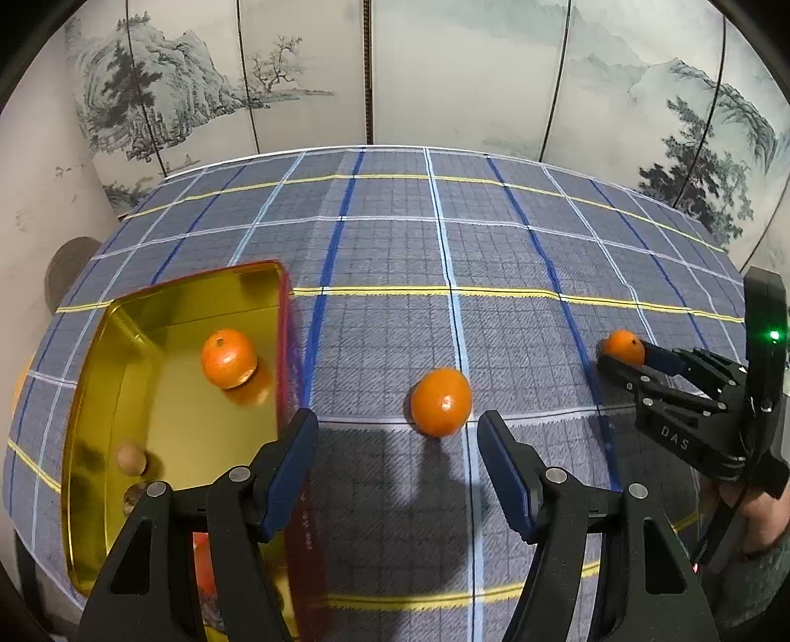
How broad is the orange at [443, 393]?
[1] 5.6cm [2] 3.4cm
2
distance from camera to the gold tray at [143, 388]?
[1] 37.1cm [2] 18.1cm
2
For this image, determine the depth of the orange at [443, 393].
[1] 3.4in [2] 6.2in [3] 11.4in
2
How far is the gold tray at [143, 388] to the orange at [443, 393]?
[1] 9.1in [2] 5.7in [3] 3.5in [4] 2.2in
1
